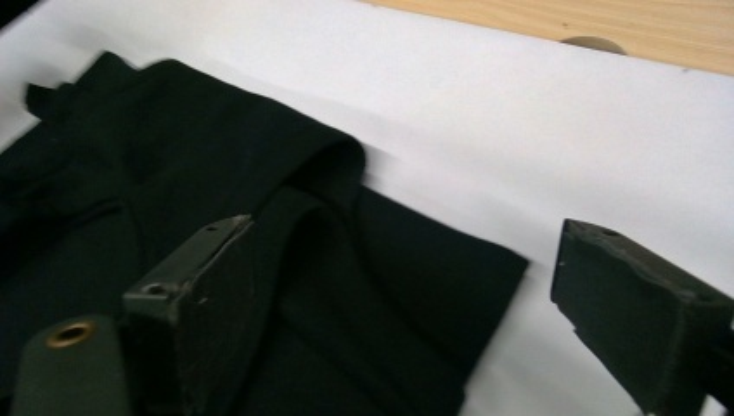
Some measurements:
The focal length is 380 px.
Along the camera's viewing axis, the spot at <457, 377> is 146 millimeters out.
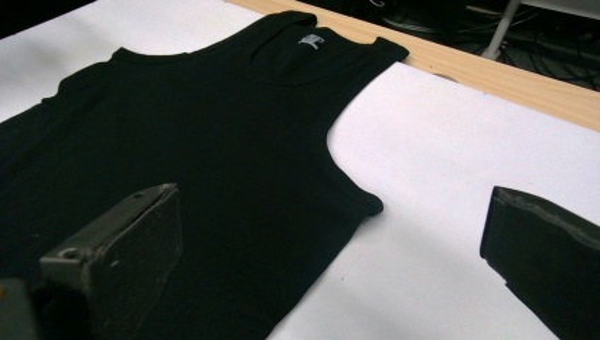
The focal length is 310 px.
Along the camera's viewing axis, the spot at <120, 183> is 268 millimeters out.
